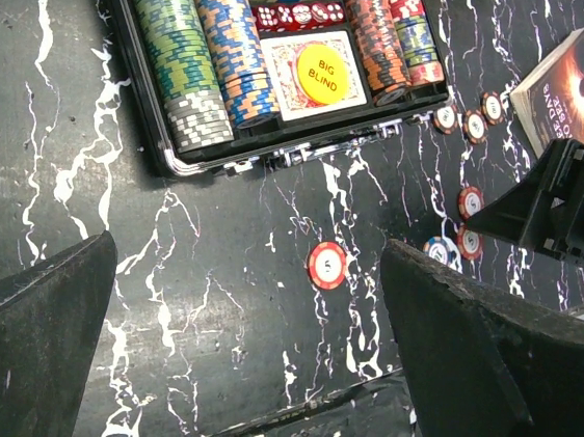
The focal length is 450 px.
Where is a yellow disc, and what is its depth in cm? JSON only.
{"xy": [318, 73], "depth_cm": 35.5}
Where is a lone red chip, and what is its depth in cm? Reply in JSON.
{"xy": [326, 266], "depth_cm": 38.2}
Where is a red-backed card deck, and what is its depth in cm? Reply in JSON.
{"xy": [283, 94], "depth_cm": 34.5}
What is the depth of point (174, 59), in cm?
28.5
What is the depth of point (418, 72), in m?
0.40
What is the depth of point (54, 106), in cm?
29.0
